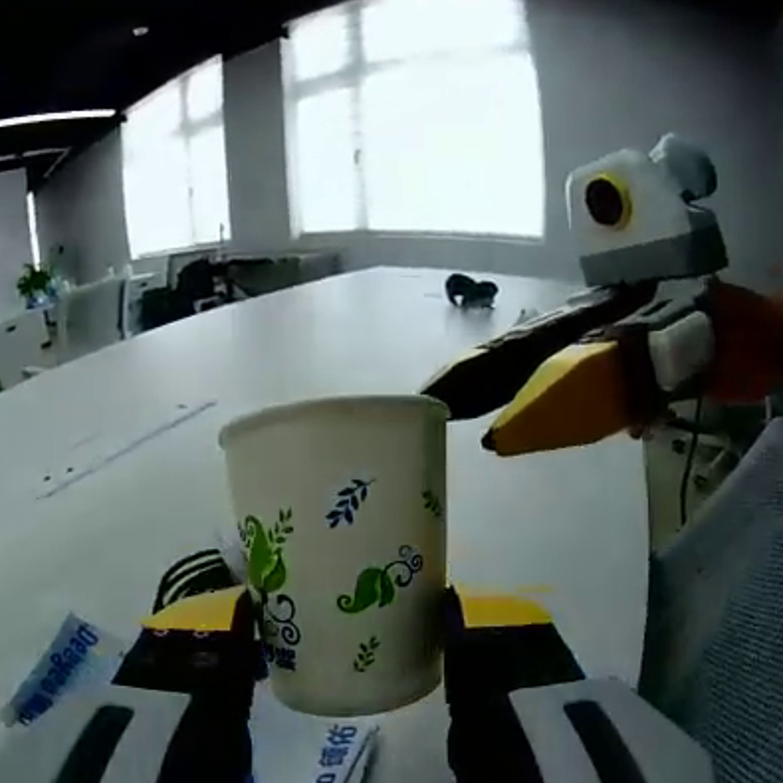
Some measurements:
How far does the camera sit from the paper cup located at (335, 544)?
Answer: It's 9.2 cm away.
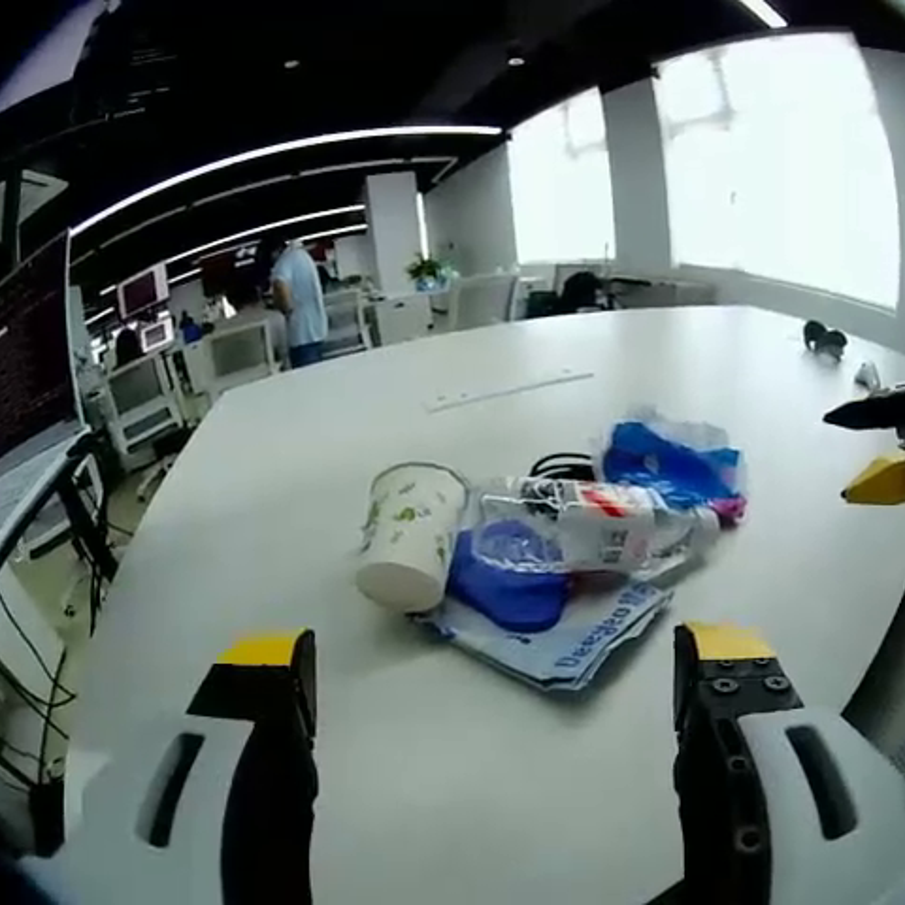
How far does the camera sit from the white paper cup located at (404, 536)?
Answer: It's 22.5 cm away.
